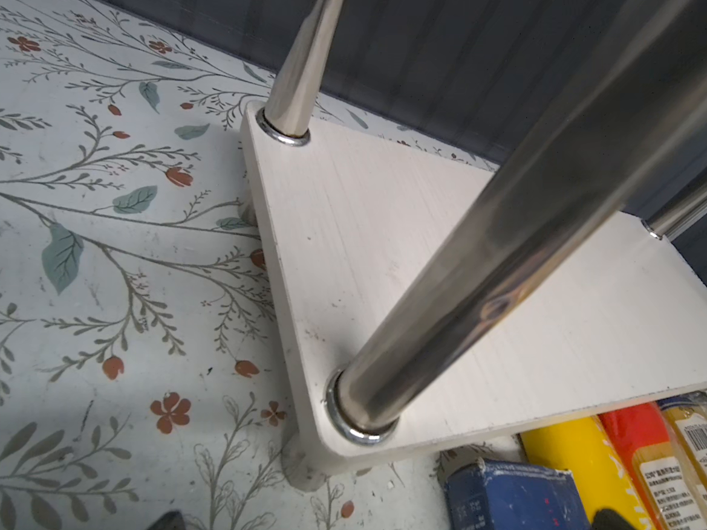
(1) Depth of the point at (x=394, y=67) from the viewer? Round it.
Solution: 19 inches.
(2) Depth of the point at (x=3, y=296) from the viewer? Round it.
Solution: 7 inches.
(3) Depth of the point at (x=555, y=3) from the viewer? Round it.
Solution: 18 inches.
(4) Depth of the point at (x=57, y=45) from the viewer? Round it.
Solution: 12 inches.
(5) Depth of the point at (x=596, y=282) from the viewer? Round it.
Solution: 12 inches.
